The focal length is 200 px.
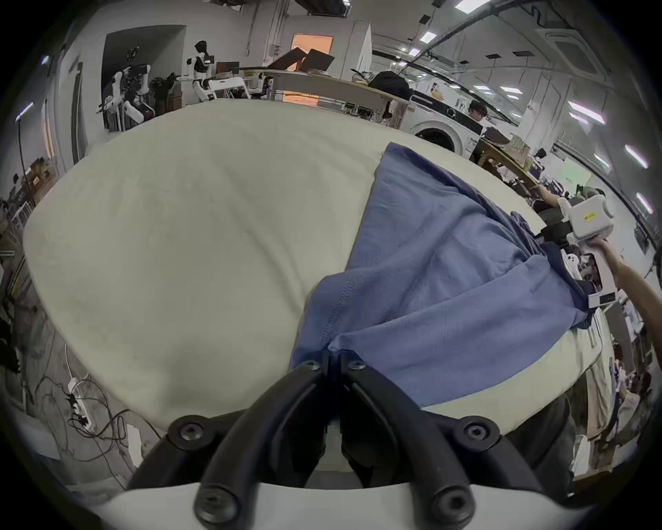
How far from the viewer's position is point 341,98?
36.46 inches

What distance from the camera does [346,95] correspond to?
0.882 m

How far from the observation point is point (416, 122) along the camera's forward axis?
1.011m

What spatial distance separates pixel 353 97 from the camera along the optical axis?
885 millimetres

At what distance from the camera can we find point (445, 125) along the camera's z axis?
37.96 inches

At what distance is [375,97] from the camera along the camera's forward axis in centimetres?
84.4

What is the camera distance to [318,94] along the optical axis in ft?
3.010
